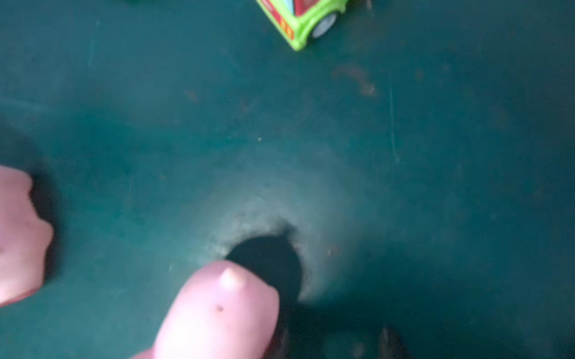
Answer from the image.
[request] Does the spot at (514,250) fall at a range of less than 4 cm from the camera?
[reply] no
[request] Does the spot at (239,209) fall at a range of less than 5 cm from the camera?
[reply] no
[request] Does the spot at (229,249) fall at a range of less than 20 cm from the camera?
[reply] yes
[request] Does the spot at (422,32) fall at a range of less than 4.5 cm from the camera?
[reply] no
